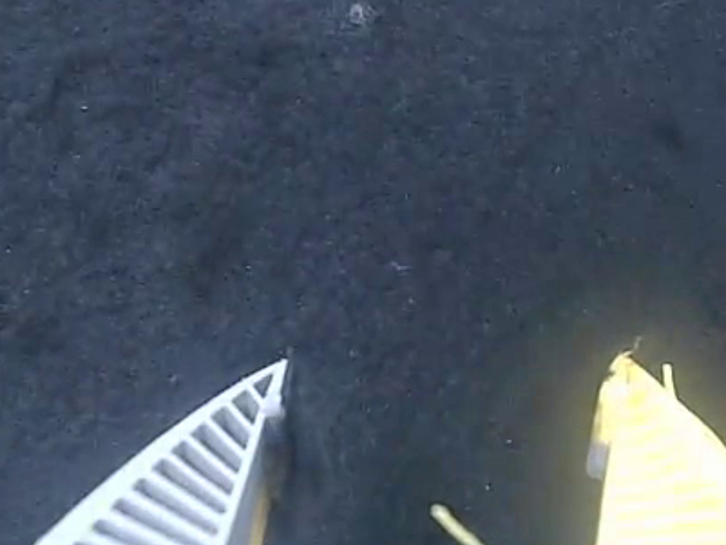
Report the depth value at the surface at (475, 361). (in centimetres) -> 19.8 cm
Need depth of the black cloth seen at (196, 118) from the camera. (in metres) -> 0.219 m
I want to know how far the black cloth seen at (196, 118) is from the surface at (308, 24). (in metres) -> 0.048 m
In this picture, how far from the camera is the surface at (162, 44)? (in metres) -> 0.229 m
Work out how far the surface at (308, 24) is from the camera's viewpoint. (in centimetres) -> 24.1 cm
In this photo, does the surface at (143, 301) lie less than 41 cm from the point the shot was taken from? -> yep
